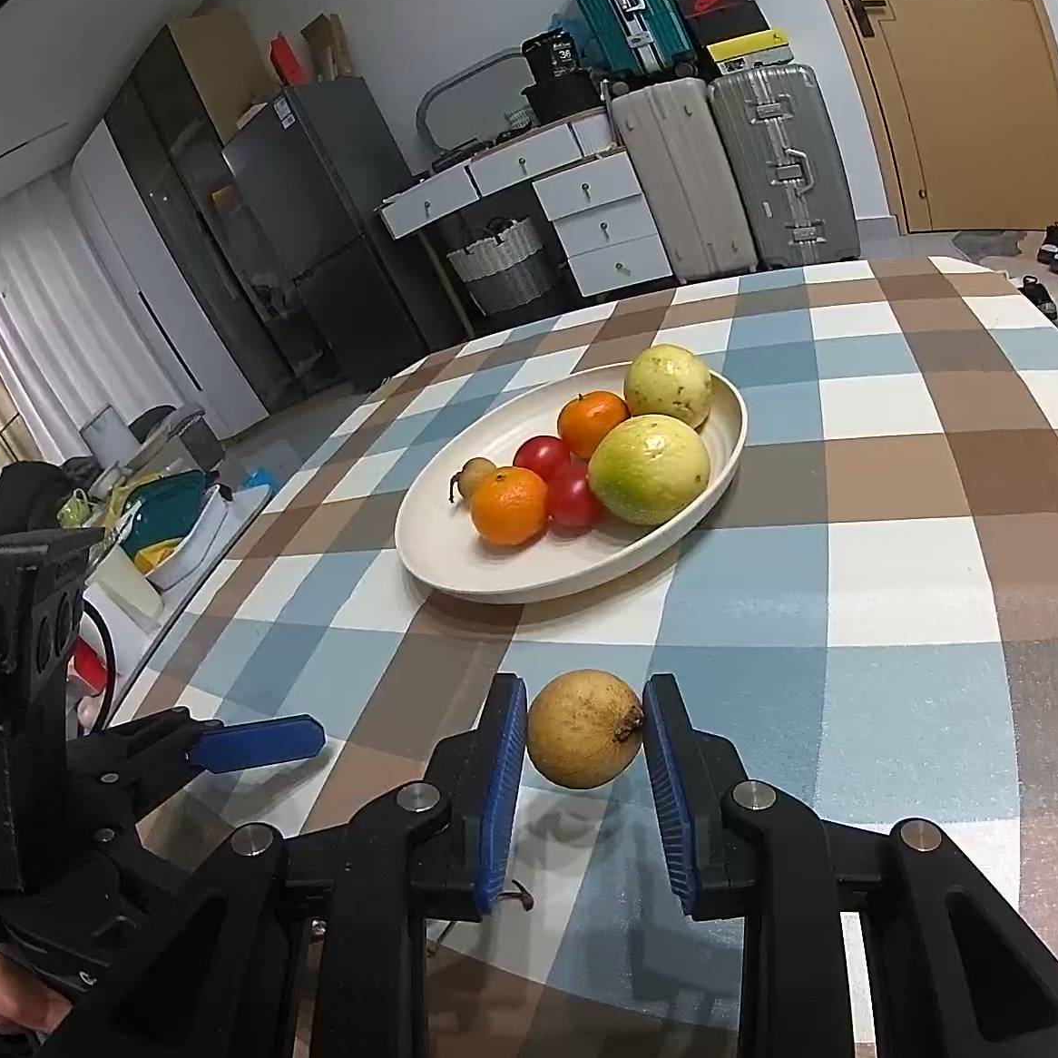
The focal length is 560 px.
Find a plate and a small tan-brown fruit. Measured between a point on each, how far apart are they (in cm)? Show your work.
Plate: at (436, 540), depth: about 30.6 cm
Small tan-brown fruit: at (582, 732), depth: about 11.9 cm
Difference across the image: about 9.5 cm
Depth difference = 30.6 - 11.9 = 18.7 cm
Distance = sqrt(difference across the image^2 + depth difference^2) = sqrt(9.5^2 + 18.7^2) = 21.0 cm
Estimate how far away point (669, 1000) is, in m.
0.115
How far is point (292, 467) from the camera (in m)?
2.111
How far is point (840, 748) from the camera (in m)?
0.153
